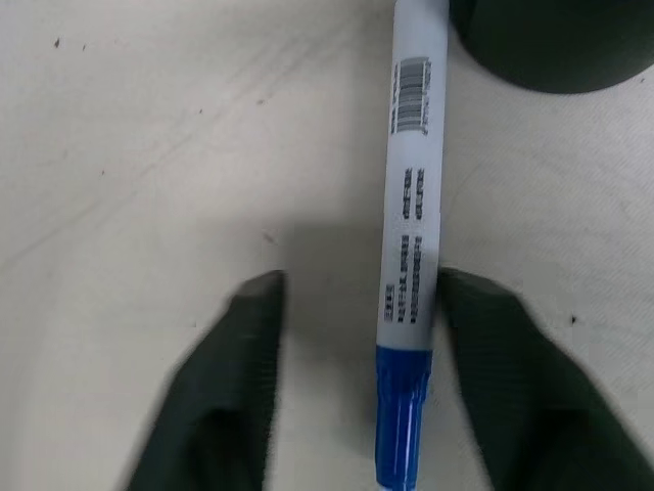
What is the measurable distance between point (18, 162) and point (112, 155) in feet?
0.116

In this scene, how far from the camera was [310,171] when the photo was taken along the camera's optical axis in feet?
0.374

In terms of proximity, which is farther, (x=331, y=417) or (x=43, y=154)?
(x=43, y=154)

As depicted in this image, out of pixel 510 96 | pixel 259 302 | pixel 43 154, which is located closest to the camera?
pixel 259 302

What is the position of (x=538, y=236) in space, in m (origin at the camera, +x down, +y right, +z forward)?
(-0.003, 0.054, 0.103)

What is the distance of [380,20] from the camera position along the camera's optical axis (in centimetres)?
11.4

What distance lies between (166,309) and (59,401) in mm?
44

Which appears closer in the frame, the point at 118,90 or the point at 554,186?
the point at 554,186

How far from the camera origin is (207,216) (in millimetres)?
119

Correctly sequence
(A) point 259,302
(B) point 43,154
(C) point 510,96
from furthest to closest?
(B) point 43,154
(C) point 510,96
(A) point 259,302

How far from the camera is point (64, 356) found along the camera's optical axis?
0.123 metres

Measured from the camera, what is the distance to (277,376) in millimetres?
93

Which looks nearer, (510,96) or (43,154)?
(510,96)

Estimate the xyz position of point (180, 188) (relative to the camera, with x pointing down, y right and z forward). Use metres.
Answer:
(-0.018, -0.044, 0.122)

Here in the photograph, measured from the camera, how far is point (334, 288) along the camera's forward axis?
0.351ft

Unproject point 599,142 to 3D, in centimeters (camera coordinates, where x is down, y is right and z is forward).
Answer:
(-2.7, 7.1, 10.4)

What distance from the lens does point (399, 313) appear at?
98 millimetres

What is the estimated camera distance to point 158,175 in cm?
12.4

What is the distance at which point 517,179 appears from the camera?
0.344 ft

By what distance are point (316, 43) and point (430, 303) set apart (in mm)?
81

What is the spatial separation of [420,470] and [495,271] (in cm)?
5.3
